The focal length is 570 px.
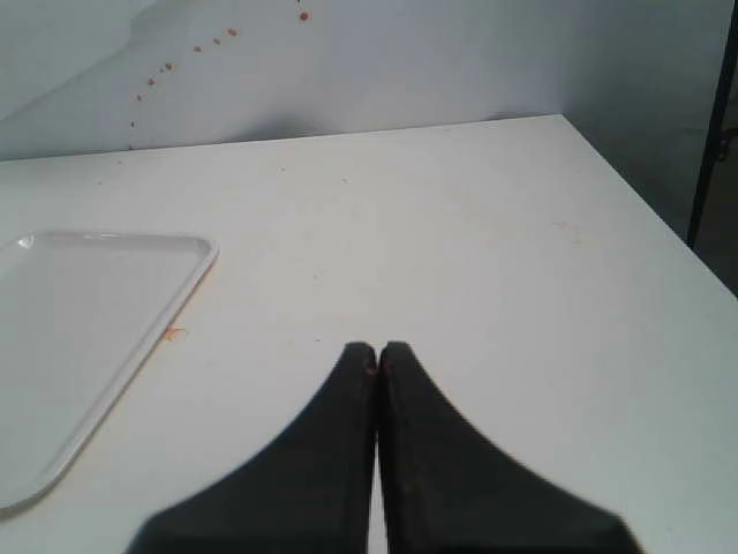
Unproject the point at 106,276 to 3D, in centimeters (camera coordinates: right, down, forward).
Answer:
(-21.5, 1.9, 46.9)

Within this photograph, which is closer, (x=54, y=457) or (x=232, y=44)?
(x=54, y=457)

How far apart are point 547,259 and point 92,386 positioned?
0.34 m

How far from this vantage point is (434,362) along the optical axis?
0.36 m

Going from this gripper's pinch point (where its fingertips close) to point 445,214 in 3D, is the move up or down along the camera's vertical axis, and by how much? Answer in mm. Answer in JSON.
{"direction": "up", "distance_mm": 70}

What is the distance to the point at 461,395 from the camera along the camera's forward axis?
341mm

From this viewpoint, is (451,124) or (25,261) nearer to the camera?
(25,261)

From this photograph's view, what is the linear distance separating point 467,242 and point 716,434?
0.742ft

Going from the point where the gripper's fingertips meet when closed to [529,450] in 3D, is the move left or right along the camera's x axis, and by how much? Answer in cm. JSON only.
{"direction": "right", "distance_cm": 8.5}

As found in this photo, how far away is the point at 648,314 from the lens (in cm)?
39.0

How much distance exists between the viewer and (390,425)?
9.0cm

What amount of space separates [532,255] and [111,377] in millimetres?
320

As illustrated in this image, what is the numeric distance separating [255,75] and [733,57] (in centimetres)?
55.1

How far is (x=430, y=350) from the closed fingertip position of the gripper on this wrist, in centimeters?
25.9

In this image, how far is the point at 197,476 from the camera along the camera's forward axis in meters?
0.31

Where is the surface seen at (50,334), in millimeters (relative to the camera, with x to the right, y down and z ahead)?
(-229, 58, 413)

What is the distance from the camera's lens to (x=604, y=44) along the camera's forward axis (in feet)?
2.14

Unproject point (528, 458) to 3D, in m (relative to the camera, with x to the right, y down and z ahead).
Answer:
(0.085, 0.108, 0.303)

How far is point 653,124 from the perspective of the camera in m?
0.71

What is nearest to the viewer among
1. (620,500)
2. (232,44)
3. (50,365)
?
(620,500)

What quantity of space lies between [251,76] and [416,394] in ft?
2.07

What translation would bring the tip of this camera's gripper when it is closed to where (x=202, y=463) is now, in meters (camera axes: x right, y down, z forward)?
(-0.092, 0.081, 0.193)

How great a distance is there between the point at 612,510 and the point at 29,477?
304 mm

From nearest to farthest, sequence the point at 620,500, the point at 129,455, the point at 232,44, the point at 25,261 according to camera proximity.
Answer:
the point at 620,500 < the point at 129,455 < the point at 25,261 < the point at 232,44

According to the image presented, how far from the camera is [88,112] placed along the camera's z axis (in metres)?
0.67

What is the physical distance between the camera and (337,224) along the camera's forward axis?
20.41 inches
